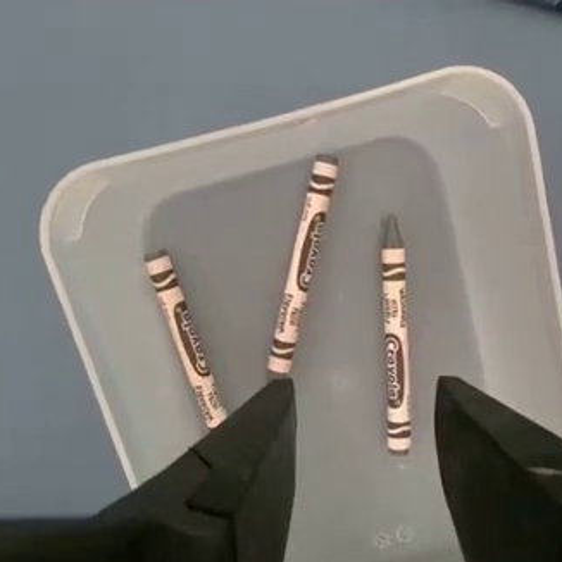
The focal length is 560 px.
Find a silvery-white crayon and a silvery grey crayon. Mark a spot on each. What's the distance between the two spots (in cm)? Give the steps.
Silvery-white crayon: at (157, 261), depth ≈ 19.8 cm
Silvery grey crayon: at (395, 304), depth ≈ 20.4 cm
Offset across the image ≈ 8.6 cm
Depth offset = 20.4 − 19.8 = 0.6 cm
Total distance = √(offset across the image² + depth offset²) = √(8.6² + 0.6²) = 8.6 cm
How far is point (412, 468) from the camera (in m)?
0.226
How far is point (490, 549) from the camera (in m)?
0.084
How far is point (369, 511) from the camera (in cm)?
22.9
